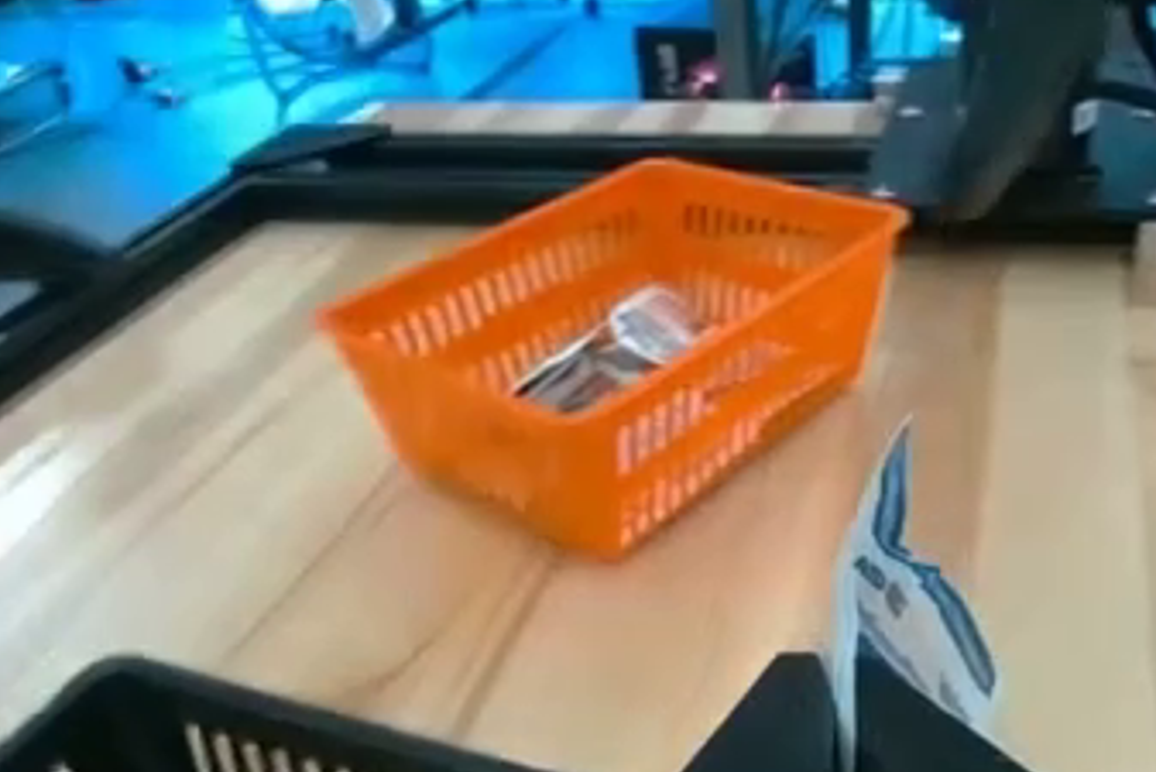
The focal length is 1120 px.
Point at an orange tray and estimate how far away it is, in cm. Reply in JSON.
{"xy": [770, 252], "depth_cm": 40.1}
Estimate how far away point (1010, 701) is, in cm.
26.7
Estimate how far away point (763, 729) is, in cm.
8.6
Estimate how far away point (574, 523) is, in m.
0.311
